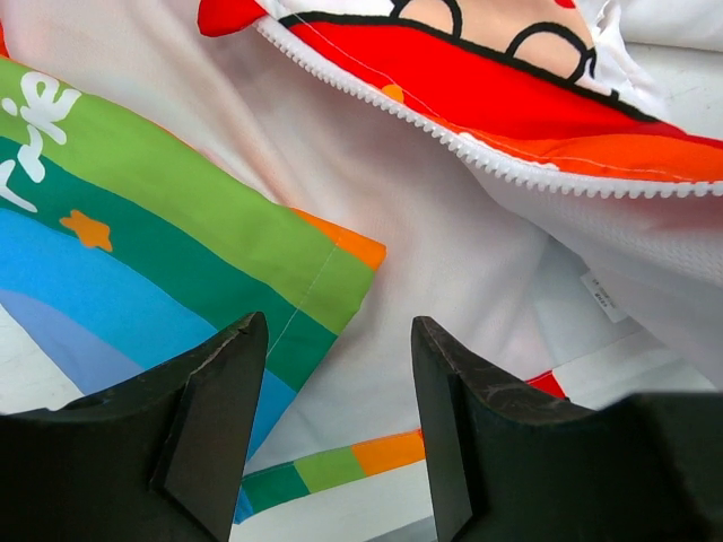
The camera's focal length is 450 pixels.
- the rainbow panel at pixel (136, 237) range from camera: 7 in
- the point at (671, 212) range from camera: 5 in
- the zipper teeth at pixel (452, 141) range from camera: 6 in
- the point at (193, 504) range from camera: 3 in
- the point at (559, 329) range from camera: 9 in
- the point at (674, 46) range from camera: 8 in
